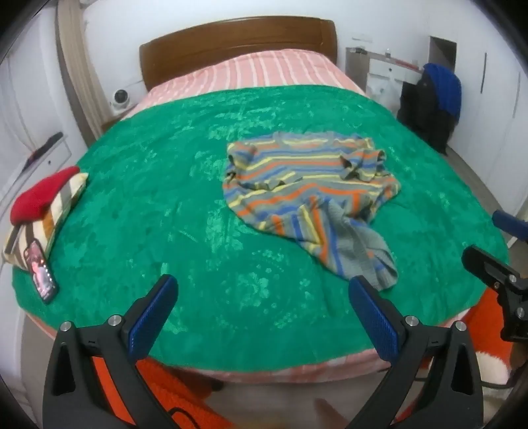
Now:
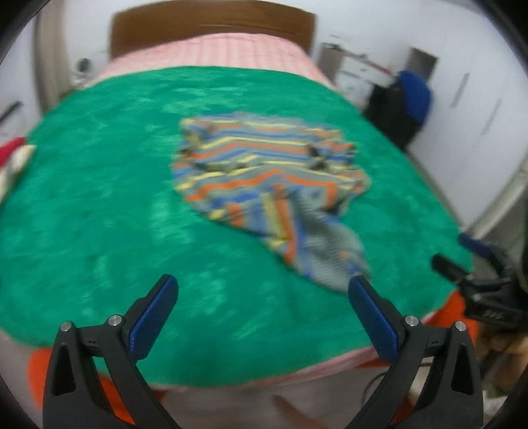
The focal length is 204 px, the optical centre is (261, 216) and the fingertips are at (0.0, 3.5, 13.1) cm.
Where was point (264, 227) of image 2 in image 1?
[302, 234]
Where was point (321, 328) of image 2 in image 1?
[352, 320]
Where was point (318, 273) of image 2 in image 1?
[347, 271]
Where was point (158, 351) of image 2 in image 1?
[208, 340]
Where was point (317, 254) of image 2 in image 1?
[346, 254]
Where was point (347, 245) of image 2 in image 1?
[372, 246]
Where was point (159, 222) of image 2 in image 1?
[214, 234]
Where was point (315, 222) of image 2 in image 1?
[343, 227]
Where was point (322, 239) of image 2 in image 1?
[350, 242]
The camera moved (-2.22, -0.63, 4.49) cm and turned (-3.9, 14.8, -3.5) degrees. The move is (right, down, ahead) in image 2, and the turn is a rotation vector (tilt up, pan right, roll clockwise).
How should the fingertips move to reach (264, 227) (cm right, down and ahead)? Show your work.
Match in image 1: (302, 234)
Lens distortion: small
Without the rotation = (302, 234) rotated by (3.9, -14.8, 3.5) degrees = (248, 221)
Shift in x = 248 - 264 = -16 px
Pixels from centre = 248 - 261 = -13 px
Depth = (focal length · move right - pixels from centre · move ahead) / shift = (204 · (-2.22) - (-13) · 4.49) / (-16) = (-452.88 - (-58.37)) / (-16) = -394.51 / (-16) = 24.7 cm
Right of the camera = (x - centre x) · depth / focal length = (264 - 261) · 24.7 / 204 = 0.4 cm
Down from the camera = (y - centre y) · depth / focal length = (227 - 216) · 24.7 / 204 = 1.3 cm
Offset = (right, down, depth) - fingertips = (0.4, 1.3, 24.7) - (0.0, 3.5, 13.1) = (0.4, -2.2, 11.6) cm
Is that point where the fingertips would close? no
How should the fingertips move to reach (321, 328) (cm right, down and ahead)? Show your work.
Match in image 1: (352, 320)
Lens distortion: too large to triangulate
Estimated depth ≈ 19.9 cm
Right of the camera ≈ 6.8 cm
Down from the camera ≈ 12.7 cm
Offset = (right, down, depth) - fingertips = (6.8, 12.7, 19.9) - (0.0, 3.5, 13.1) = (6.8, 9.2, 6.8) cm
Is that point where the fingertips would close? no
